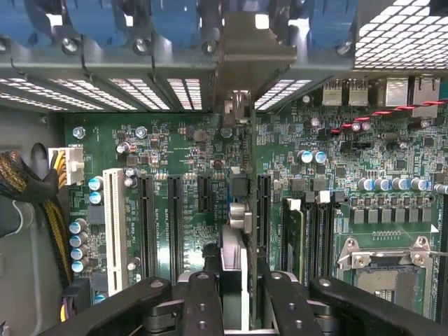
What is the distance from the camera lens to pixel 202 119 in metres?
0.19

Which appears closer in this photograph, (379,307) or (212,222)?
(379,307)

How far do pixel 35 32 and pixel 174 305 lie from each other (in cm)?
9.2

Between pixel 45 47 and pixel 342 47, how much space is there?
87 millimetres

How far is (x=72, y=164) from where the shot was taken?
6.64 inches

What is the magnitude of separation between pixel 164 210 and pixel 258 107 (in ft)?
0.31

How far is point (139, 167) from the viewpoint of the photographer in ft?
0.62

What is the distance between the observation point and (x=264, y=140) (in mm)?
194

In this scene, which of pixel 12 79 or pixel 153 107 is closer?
pixel 12 79

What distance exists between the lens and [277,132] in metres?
0.19

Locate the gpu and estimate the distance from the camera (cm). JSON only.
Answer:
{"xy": [234, 259], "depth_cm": 12.2}

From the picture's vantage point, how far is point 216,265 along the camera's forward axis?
0.402 feet

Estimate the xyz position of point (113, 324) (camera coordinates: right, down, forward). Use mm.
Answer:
(-32, 45, 80)

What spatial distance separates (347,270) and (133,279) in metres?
0.16

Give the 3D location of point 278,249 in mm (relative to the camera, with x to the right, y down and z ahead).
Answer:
(40, 57, 201)

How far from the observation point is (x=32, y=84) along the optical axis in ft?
0.33

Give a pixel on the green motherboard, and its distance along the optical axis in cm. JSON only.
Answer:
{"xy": [195, 147], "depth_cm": 19.2}

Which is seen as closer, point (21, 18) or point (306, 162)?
point (21, 18)

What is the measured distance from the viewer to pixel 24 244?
6.14 inches
